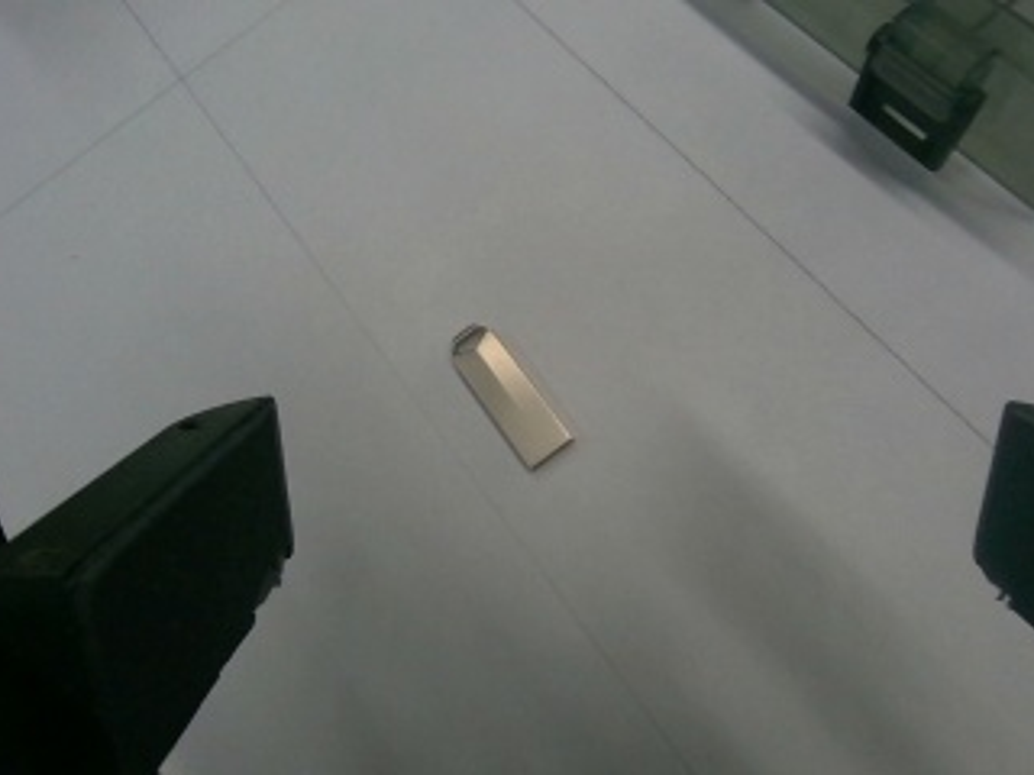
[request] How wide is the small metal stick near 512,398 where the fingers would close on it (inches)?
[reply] Around 0.5 inches, I'd say.
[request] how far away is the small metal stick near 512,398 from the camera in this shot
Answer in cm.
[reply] Approximately 17.0 centimeters.
